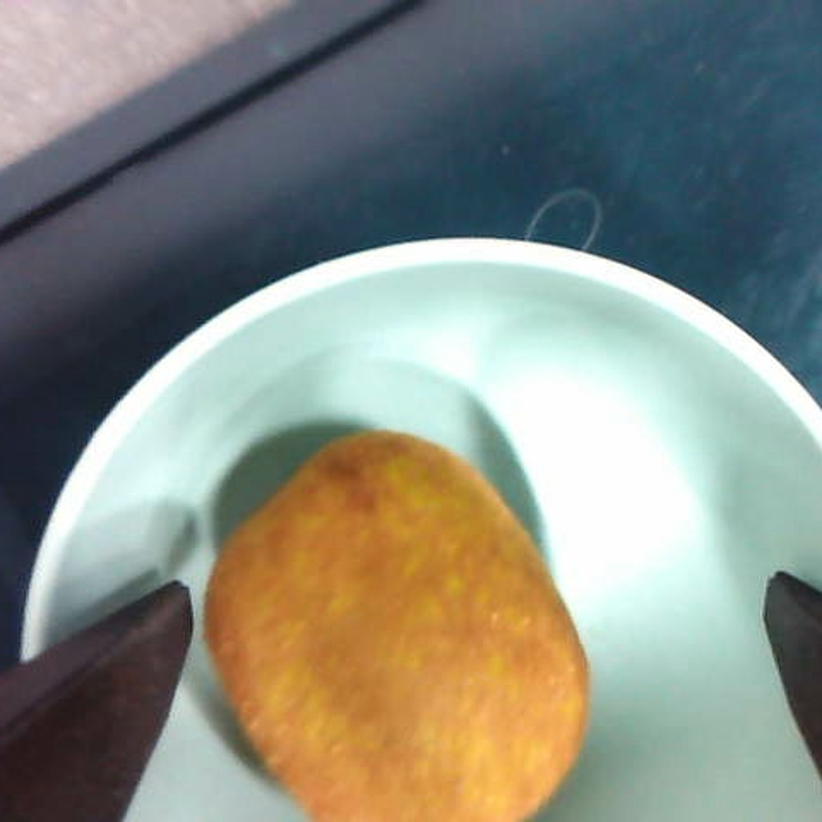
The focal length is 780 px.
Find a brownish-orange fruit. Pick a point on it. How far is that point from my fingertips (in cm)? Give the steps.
Where the fingertips would meet: pixel (488, 598), depth ≈ 12.3 cm
Brownish-orange fruit: pixel (403, 663), depth ≈ 11.7 cm
Forward = object depth − fingertip depth = 11.7 − 12.3 = -0.6 cm
Right of the fingertips ≈ -1.3 cm
Down from the fingertips ≈ 0.8 cm
Straight-line distance = √(forward² + right² + down²) = √((-0.6)² + (-1.3)² + 0.8²) = 1.6 cm
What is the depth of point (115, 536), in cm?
11.6
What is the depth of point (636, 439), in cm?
15.3
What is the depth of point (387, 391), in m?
0.153
